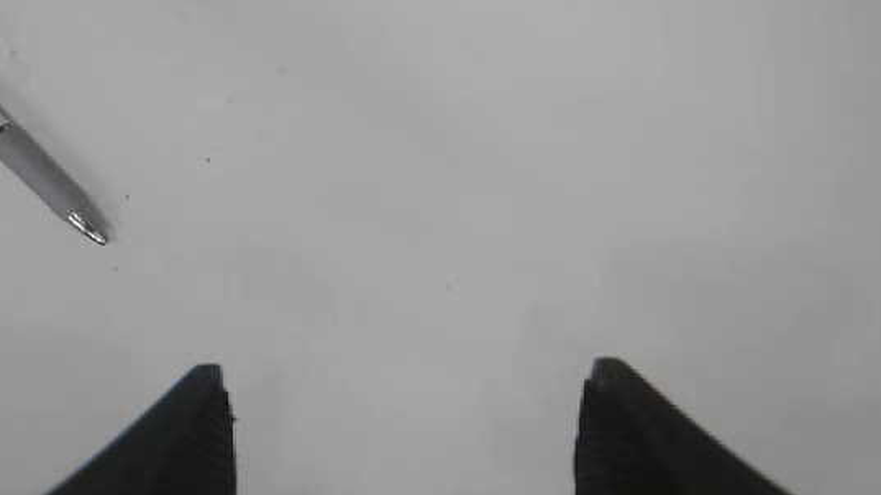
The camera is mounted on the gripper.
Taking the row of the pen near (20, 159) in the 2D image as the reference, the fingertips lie below it.
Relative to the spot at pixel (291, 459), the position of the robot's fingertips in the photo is higher.
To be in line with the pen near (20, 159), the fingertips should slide 14 cm left.
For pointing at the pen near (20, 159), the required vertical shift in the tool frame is down.
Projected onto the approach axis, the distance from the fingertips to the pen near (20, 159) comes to 18 cm.
